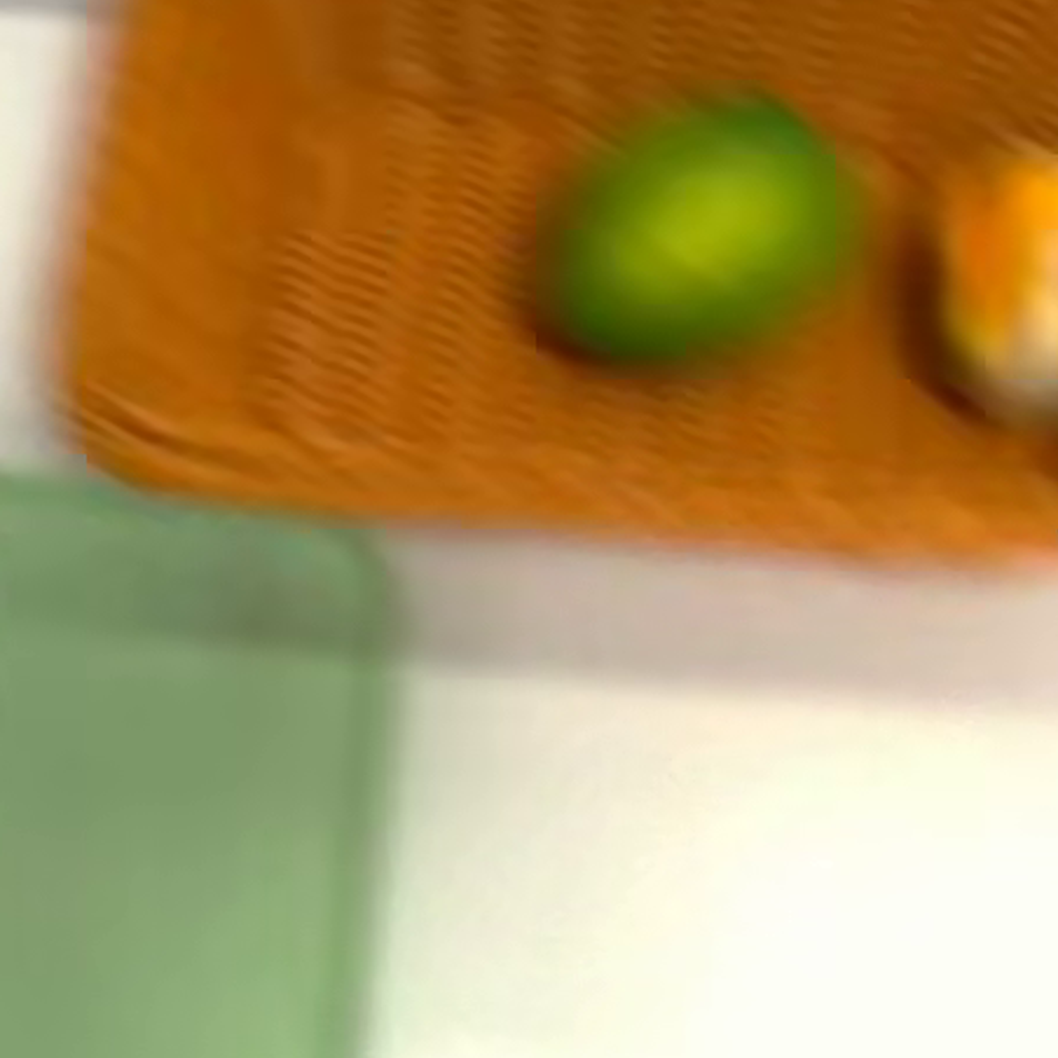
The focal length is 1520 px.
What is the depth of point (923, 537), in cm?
32.8
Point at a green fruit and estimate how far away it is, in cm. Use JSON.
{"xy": [703, 232], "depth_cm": 37.4}
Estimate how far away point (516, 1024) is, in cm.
37.9
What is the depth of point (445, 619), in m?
0.416
